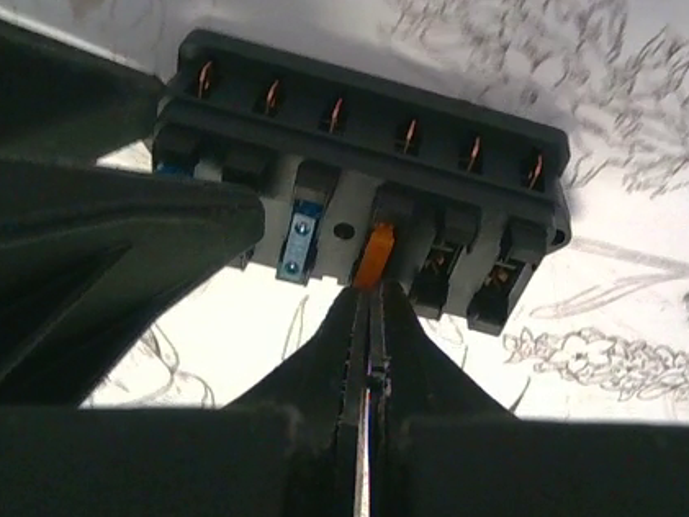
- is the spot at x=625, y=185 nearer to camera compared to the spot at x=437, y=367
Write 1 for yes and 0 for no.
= 0
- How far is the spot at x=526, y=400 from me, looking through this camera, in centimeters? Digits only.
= 22.1
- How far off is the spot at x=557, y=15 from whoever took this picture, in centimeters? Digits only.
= 13.4
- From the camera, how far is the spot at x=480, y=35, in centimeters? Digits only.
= 13.9
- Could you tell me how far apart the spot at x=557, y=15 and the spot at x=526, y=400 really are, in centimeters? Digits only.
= 13.4
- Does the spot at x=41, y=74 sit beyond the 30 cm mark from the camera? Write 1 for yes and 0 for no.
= 0
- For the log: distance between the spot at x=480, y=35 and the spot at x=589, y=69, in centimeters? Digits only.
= 2.6
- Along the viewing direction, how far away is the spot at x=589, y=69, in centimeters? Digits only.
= 14.0
